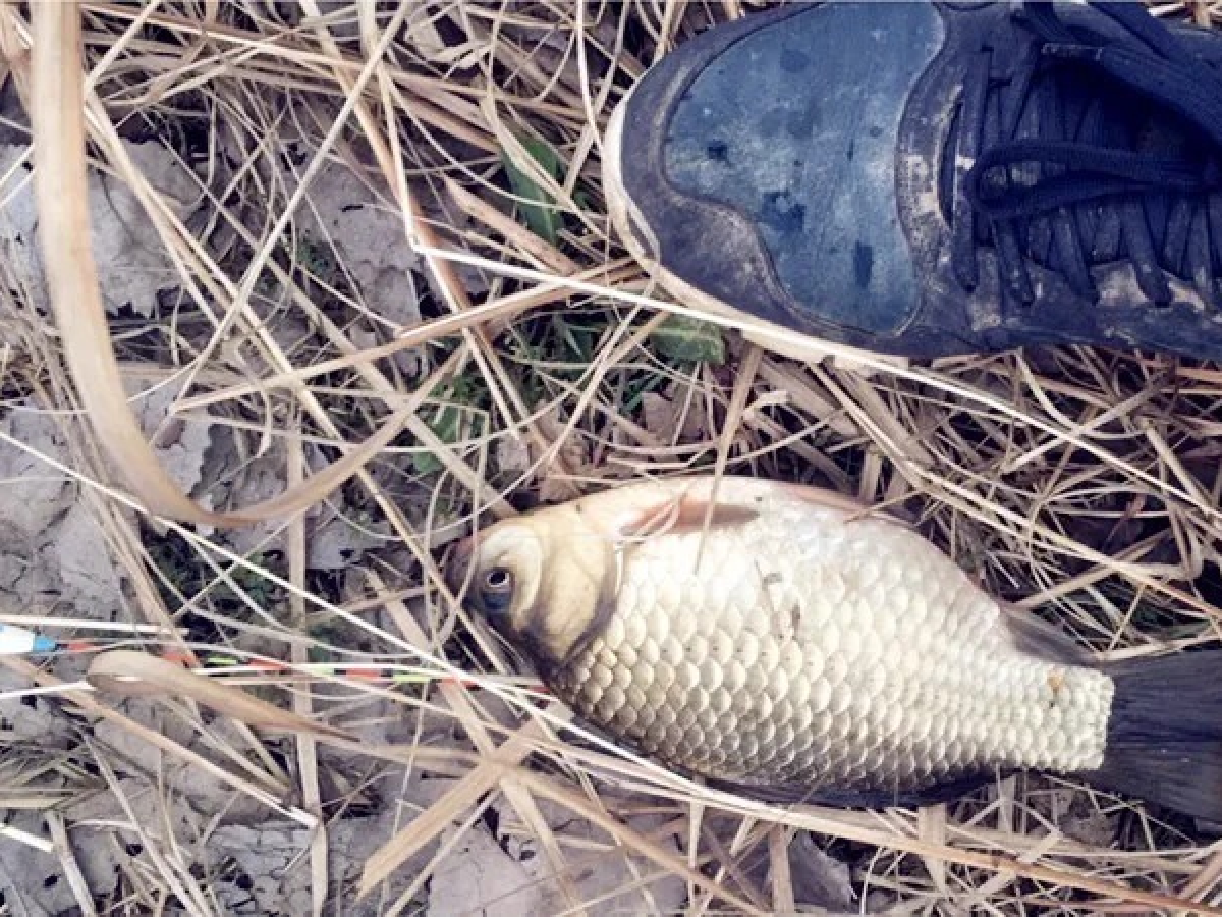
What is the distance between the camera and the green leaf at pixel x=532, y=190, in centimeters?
The range from the camera to the green leaf at pixel x=532, y=190 is 63.5 cm.

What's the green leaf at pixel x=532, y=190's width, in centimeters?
Width-wise, the green leaf at pixel x=532, y=190 comes in at 1.6 cm.

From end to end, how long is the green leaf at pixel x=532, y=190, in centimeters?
From one end to the other, the green leaf at pixel x=532, y=190 is roughly 3.4 cm.

